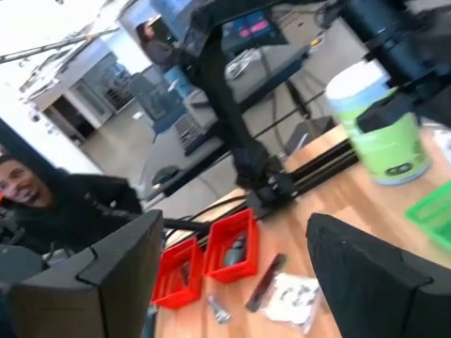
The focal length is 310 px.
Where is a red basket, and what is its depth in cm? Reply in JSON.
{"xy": [238, 224], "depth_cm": 71.9}
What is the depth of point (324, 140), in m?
0.808
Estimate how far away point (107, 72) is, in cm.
441.9
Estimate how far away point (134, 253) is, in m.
0.076
